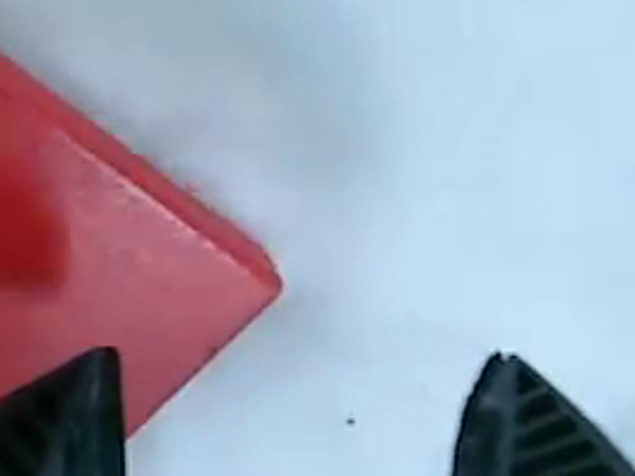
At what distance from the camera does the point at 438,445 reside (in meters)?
0.171

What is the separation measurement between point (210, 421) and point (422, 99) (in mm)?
61

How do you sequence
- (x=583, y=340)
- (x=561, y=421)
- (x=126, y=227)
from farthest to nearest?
(x=583, y=340), (x=126, y=227), (x=561, y=421)

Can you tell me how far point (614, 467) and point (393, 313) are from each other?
0.049 metres

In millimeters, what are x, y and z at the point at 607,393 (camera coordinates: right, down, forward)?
(41, 22, 167)

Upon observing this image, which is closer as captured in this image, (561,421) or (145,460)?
(561,421)

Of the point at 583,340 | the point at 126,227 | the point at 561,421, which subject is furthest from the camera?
the point at 583,340

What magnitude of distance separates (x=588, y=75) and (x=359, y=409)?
6.0 cm

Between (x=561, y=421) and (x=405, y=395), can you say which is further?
(x=405, y=395)

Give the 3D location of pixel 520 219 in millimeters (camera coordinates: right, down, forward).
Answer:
(26, -2, 149)

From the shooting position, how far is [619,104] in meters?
0.140

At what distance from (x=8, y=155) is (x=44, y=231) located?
12 mm

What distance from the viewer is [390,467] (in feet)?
0.570

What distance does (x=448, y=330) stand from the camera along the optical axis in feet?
0.520

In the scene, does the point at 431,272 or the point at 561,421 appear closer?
the point at 561,421

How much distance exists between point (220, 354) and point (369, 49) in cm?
5.1

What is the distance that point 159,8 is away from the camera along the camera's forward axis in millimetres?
127

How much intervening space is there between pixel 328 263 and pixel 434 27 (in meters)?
0.036

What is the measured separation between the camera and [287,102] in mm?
136

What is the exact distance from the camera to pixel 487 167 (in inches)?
5.65

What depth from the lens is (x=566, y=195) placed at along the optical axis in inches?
5.79

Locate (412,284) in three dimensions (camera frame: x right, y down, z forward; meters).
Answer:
(0.013, 0.006, 0.154)

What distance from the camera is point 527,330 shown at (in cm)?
16.0
